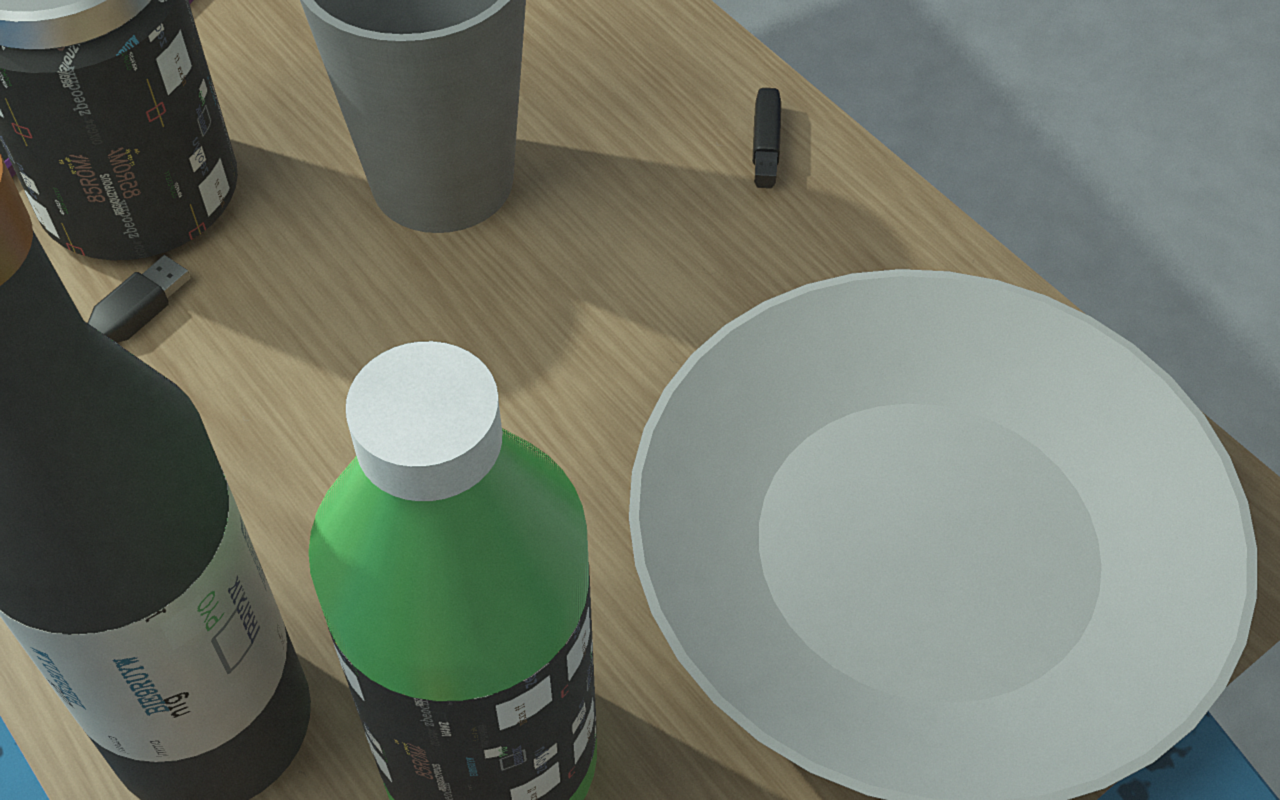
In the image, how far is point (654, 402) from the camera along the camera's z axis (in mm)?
527

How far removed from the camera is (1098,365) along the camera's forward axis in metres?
0.51

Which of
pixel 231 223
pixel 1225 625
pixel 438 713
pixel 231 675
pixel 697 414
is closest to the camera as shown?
pixel 438 713

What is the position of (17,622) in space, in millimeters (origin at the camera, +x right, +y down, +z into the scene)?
(-141, 50, 352)

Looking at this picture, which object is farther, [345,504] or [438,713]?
[438,713]

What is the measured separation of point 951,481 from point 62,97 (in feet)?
1.01

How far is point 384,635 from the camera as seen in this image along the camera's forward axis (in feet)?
1.09

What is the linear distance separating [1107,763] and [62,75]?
371 mm

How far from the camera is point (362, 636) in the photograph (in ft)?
1.10

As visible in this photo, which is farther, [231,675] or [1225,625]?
[1225,625]

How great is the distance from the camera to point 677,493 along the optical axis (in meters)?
0.49

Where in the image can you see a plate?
[943, 539]

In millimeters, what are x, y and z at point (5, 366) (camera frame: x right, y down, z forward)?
(-120, -6, 294)

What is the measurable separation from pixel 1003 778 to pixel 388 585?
7.72 inches

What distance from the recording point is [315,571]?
13.60 inches

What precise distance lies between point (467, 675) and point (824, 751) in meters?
0.14

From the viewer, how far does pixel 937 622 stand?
476mm

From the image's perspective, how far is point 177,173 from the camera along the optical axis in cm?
53.4

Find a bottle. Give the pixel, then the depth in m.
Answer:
(457, 589), 0.326 m
